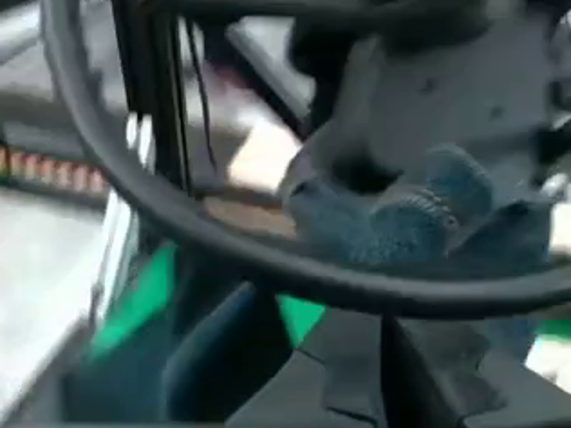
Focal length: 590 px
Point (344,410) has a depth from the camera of 5.9 cm.
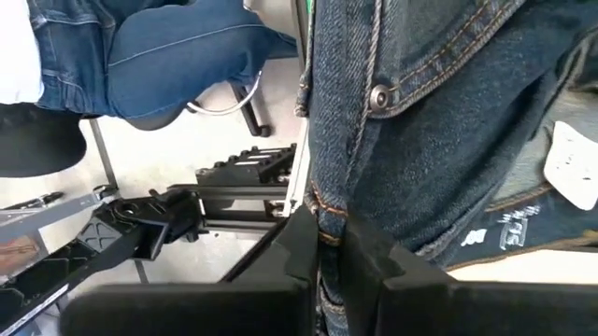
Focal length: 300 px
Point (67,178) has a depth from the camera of 206.3 cm.
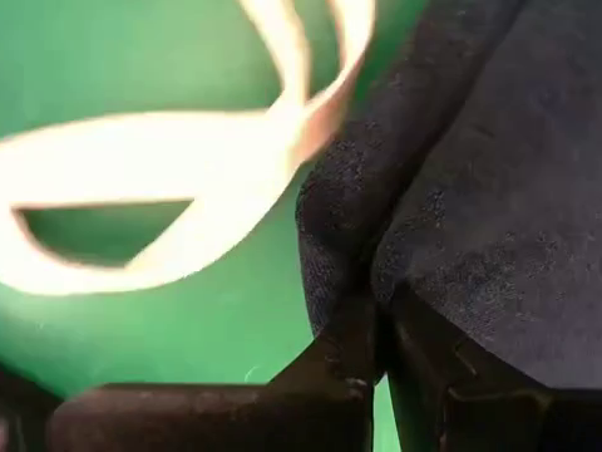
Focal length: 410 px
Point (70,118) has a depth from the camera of 13.9 cm.
